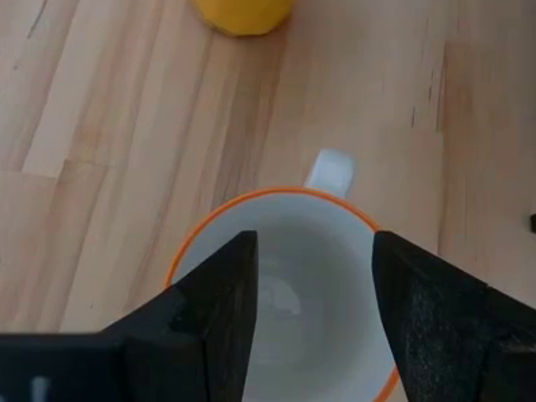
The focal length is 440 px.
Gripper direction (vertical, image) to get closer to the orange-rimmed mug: down.
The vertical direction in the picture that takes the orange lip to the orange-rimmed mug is down.
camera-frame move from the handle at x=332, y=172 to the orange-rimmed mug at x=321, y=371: 0.6 cm left, 7.2 cm down and 1.9 cm back
